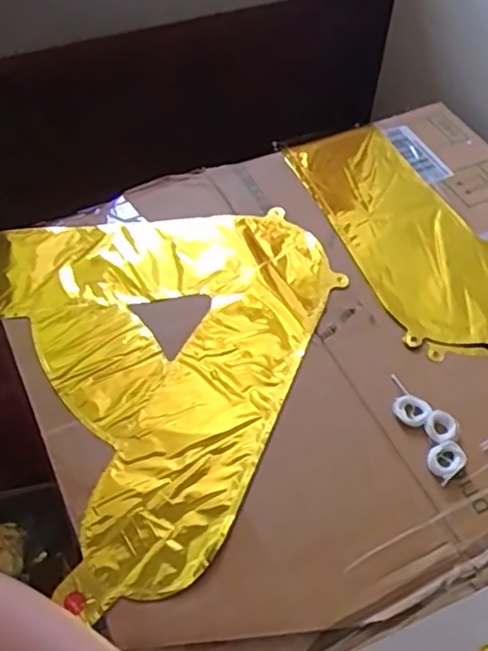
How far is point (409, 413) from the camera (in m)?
0.542
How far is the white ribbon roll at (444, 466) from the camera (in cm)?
51.6
